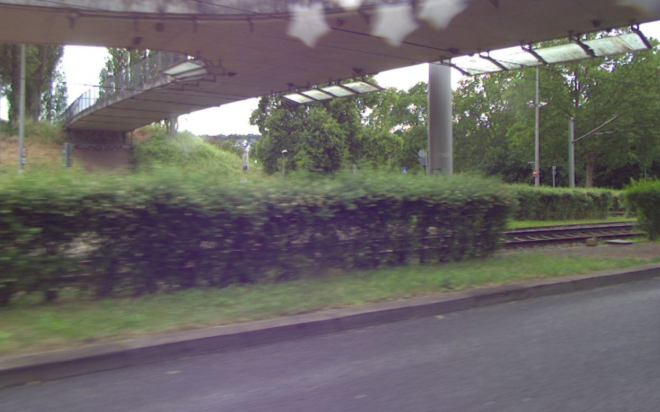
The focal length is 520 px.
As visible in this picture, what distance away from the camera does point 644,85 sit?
156ft

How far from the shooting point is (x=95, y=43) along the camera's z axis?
13.5 meters

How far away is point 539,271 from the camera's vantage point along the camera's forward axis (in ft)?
26.0

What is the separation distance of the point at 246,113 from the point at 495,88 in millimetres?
31817

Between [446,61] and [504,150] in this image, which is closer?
[446,61]

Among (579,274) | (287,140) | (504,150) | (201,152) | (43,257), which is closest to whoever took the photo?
(43,257)

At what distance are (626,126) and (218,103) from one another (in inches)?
1415

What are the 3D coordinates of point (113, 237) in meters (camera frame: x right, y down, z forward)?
(-2.62, 0.38, 6.11)

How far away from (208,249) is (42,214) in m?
2.17

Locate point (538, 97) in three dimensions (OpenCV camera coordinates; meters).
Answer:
(18.62, -9.50, 49.20)

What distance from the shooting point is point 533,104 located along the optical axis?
44038 millimetres

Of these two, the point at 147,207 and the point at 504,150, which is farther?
the point at 504,150

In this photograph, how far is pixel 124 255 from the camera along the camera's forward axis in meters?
6.17

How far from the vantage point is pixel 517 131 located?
53.0 meters

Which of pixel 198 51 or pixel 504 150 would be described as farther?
pixel 504 150

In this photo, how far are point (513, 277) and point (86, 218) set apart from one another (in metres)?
5.52

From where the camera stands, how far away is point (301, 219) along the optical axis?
7.76 m

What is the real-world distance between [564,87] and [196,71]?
142 ft

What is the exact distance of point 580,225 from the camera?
61.5 feet

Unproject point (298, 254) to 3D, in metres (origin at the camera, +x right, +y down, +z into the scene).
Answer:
(-0.45, 0.65, 7.42)

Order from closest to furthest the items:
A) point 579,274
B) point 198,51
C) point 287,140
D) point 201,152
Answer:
point 579,274 → point 198,51 → point 201,152 → point 287,140

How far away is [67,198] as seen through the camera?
5512mm

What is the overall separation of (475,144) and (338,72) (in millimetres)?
51527
